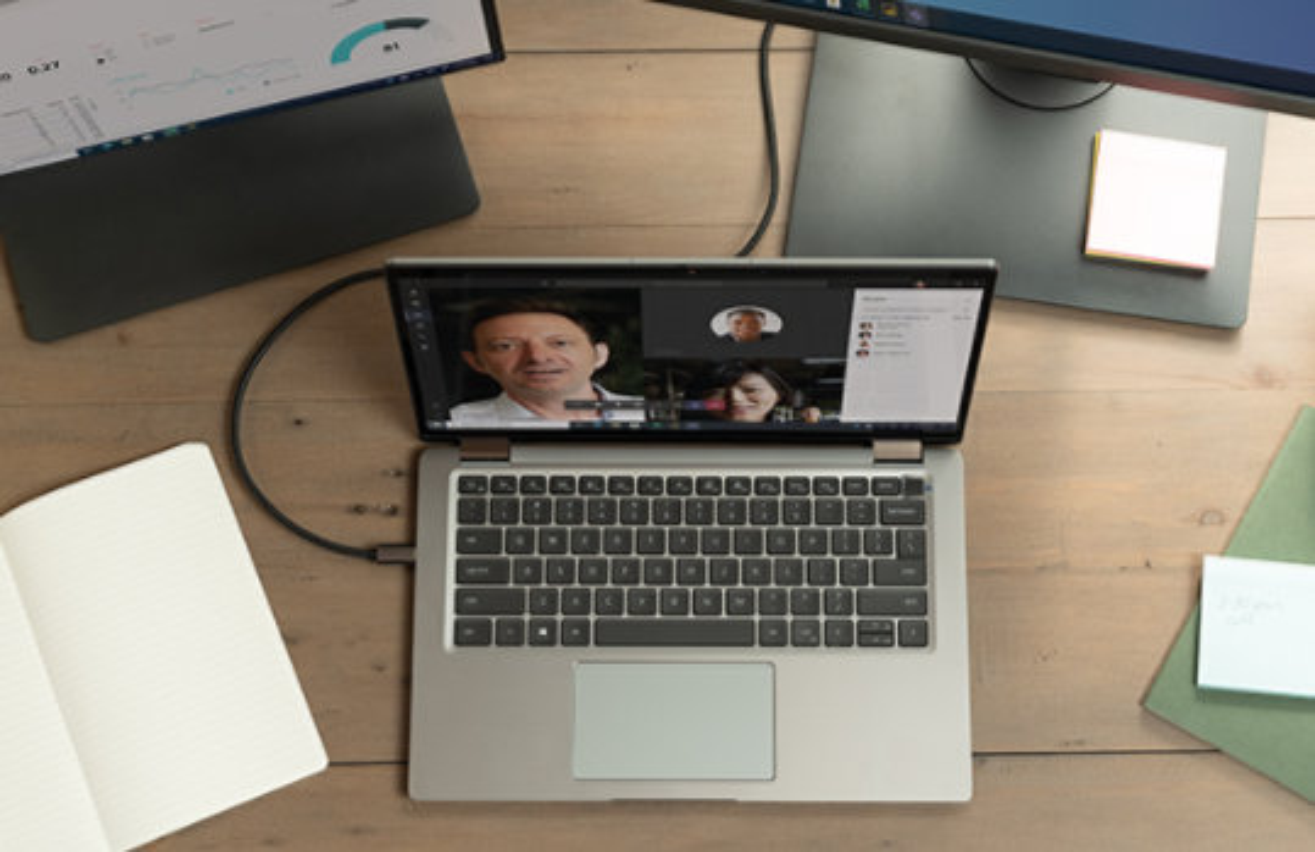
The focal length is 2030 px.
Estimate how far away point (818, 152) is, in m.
1.196
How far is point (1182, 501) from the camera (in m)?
1.158
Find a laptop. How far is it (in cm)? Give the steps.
Location: (691, 528)
Edge pixels: (418, 523), (960, 533)
Apparent size = sqrt((960 - 418)^2 + (533 - 523)^2) = 542 px
Actual size: about 30.0 cm
Depth = focal length * actual size / apparent size = 2030 * 30.0 / 542 = 112.4 cm
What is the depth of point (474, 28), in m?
1.088
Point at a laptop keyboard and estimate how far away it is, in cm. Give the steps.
Location: (691, 560)
Edge pixels: (457, 560), (925, 560)
Apparent size = 925 - 457 = 468 px
Actual size: about 26.2 cm
Depth = focal length * actual size / apparent size = 2030 * 26.2 / 468 = 113.6 cm
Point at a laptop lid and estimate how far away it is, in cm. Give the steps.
Location: (691, 347)
Edge pixels: (403, 347), (979, 347)
Apparent size = 979 - 403 = 576 px
Actual size: about 31.1 cm
Depth = focal length * actual size / apparent size = 2030 * 31.1 / 576 = 109.6 cm
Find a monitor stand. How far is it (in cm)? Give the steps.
Location: (1001, 179)
Edge pixels: (806, 135), (1250, 238)
Apparent size = sqrt((1250 - 806)^2 + (238 - 135)^2) = 456 px
Actual size: about 26.6 cm
Depth = focal length * actual size / apparent size = 2030 * 26.6 / 456 = 118.4 cm
